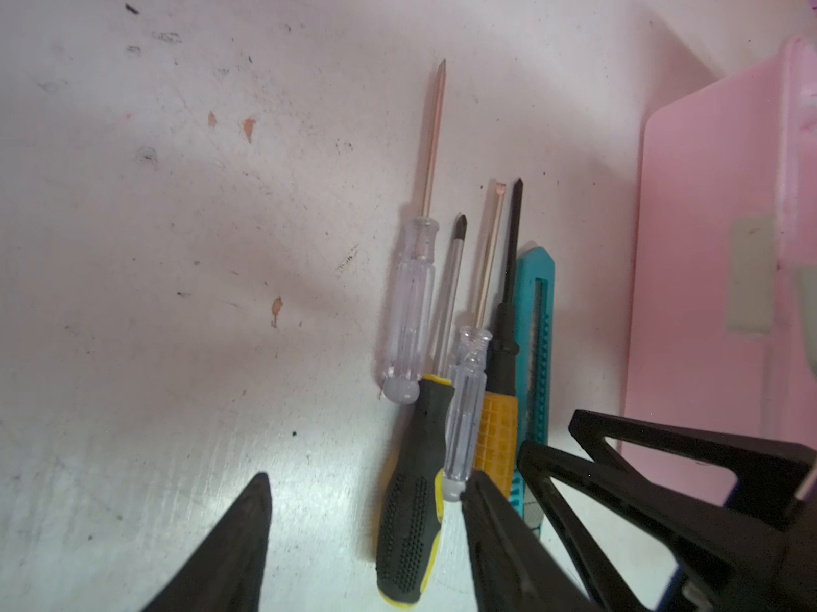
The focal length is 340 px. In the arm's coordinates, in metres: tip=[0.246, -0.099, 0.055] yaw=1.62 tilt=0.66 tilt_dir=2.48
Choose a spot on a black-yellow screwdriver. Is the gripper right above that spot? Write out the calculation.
Black-yellow screwdriver: pixel (411, 517)
Where the gripper would land: (306, 438)
Offset right in the picture ~ 0.037 m
Offset up in the picture ~ -0.029 m
Picture right, in the arm's axes = (cos(yaw), sin(yaw)) = (cos(1.62), sin(1.62)) = (-0.049, 0.999)
Picture up, in the arm's axes = (-sin(yaw), cos(yaw)) = (-0.999, -0.049)
Move = offset right * picture right + offset up * picture up = 0.037 * (-0.049, 0.999) + (-0.029) * (-0.999, -0.049) = (0.027, 0.038) m
Goal = tip + move = (0.246, -0.099) + (0.027, 0.038) = (0.273, -0.061) m
Distance to move = sqrt(0.027**2 + 0.038**2) = 0.047 m
Lined up (within 0.02 m)? 0.047 >= 0.02, so no
